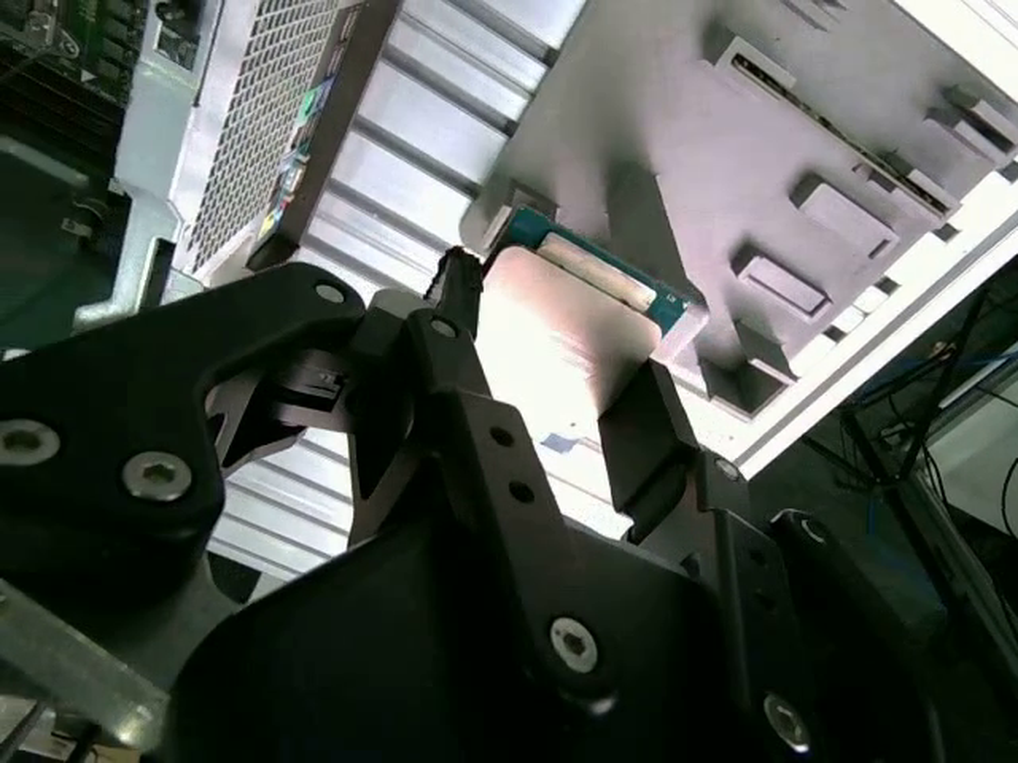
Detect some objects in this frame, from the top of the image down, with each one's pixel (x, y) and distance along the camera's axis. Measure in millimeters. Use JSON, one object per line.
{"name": "black metal frame", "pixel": [323, 143], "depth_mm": 324}
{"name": "black metal frame", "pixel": [462, 617], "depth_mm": 70}

